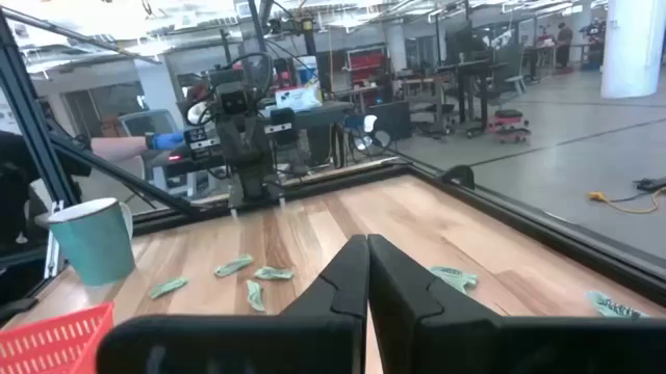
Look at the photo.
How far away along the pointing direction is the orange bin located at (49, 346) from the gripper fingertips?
roughly 176 millimetres
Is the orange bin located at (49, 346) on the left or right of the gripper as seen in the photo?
left
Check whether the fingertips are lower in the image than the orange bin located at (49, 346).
no
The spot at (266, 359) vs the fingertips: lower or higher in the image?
lower
